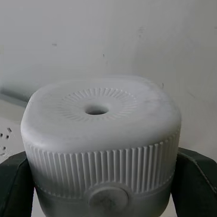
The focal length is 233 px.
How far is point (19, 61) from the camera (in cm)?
20.3
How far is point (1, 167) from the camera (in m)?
0.080
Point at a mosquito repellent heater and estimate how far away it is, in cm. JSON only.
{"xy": [101, 149], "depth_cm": 6.9}
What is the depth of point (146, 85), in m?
0.097
